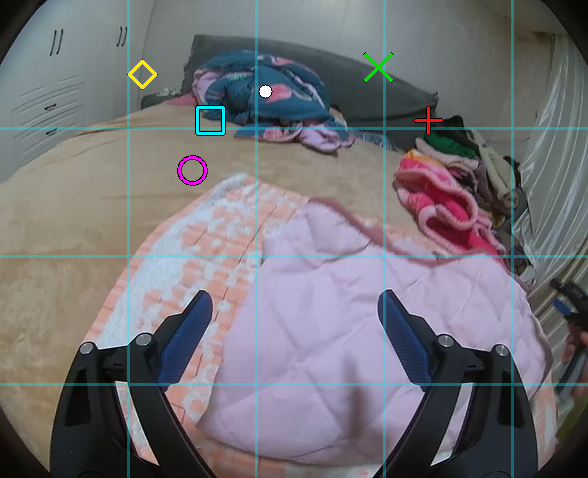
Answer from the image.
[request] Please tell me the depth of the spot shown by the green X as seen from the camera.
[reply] around 145.7 cm
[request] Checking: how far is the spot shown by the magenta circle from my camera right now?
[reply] around 53.1 cm
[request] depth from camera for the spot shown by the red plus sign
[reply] around 148.9 cm
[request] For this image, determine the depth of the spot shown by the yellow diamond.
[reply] around 156.0 cm
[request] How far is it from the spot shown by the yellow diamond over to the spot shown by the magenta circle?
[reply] around 230.2 cm
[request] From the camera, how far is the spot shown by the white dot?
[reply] around 82.8 cm
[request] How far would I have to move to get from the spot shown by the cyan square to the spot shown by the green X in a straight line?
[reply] around 151.5 cm
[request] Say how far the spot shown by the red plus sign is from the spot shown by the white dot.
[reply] around 147.1 cm
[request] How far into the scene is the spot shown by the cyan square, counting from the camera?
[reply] around 99.0 cm
